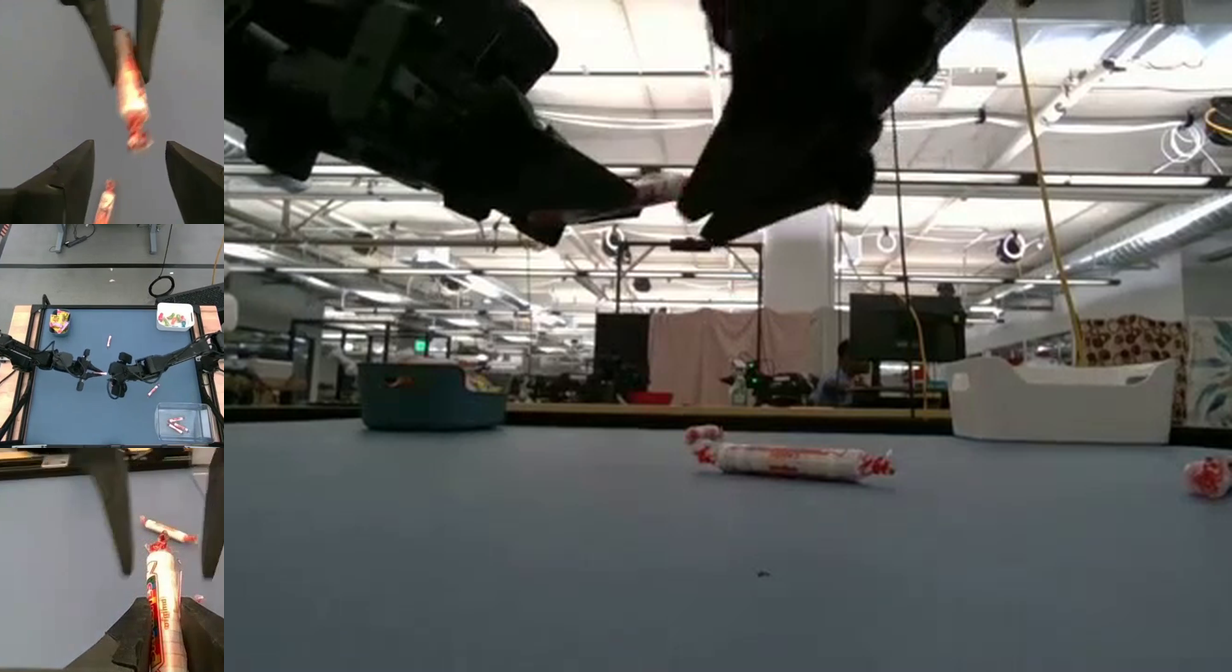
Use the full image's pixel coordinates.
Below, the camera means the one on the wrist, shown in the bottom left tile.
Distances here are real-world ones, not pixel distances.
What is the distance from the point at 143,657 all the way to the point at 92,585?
0.242 m

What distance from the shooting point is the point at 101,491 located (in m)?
0.136

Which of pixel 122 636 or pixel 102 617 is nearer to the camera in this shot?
pixel 122 636

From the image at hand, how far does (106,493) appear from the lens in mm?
136

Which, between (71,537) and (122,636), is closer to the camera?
(122,636)

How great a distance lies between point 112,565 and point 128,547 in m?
0.196

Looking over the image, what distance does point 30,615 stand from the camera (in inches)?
11.19

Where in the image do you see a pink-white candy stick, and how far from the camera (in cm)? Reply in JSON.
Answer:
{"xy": [162, 629], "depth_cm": 9.2}

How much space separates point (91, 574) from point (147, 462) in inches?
12.81

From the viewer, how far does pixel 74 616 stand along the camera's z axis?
276 millimetres

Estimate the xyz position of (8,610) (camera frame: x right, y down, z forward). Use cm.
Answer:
(-10.4, 5.2, 29.1)

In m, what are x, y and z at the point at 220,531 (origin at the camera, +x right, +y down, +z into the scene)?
(0.052, -0.014, 0.127)

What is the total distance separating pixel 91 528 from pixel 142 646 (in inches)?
13.62

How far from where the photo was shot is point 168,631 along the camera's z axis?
9.1 cm

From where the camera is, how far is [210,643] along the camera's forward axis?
0.222 ft

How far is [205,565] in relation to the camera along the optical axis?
0.131 metres

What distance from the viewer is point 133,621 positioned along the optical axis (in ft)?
0.267

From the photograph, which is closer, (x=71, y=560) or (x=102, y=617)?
(x=102, y=617)
